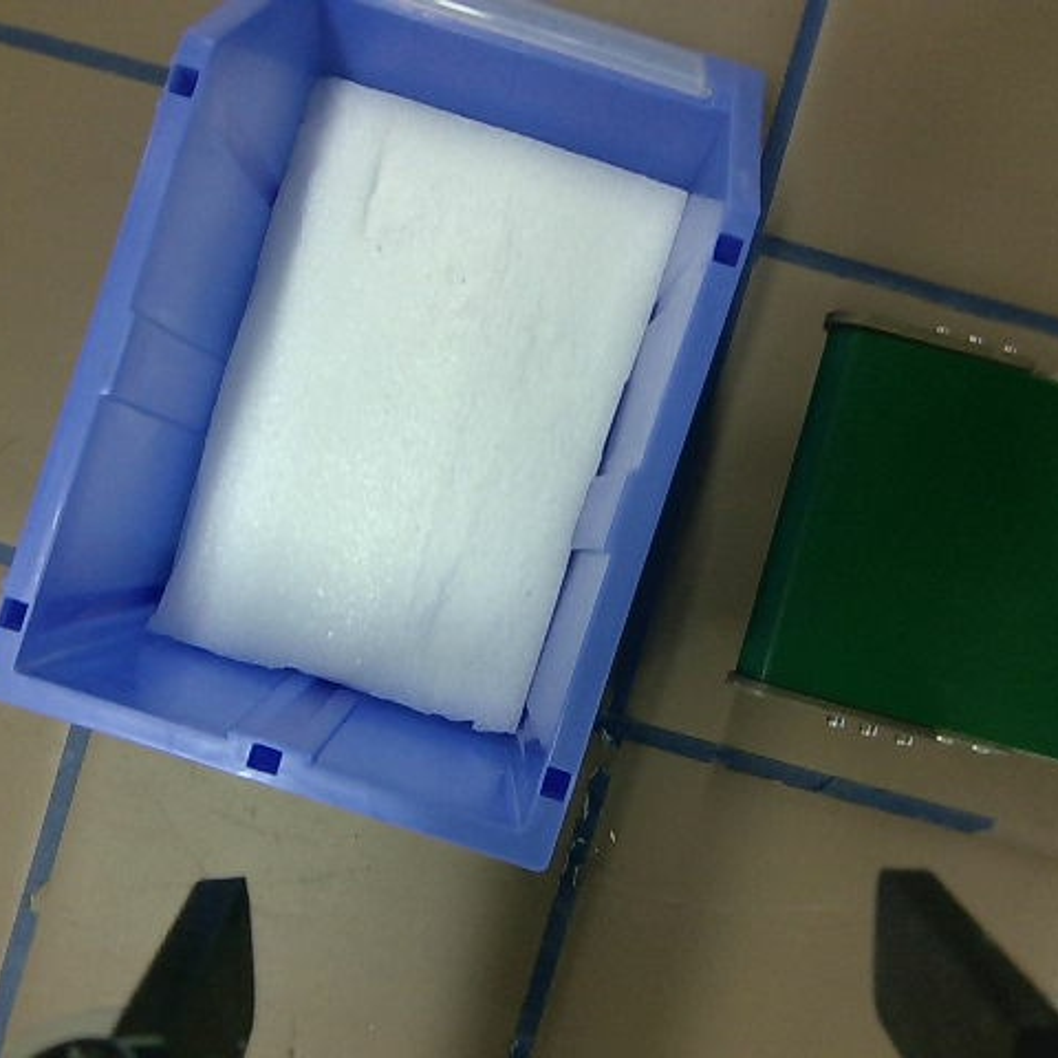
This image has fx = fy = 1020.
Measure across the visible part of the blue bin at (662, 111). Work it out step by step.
Actual span ≈ 19.7 cm
Opposite edges: (102, 296), (668, 479)
Span in pixels = √((668 − 102)² + (479 − 296)²) = 595 px
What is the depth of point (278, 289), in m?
0.45
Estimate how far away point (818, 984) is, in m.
0.48
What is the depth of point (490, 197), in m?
0.45
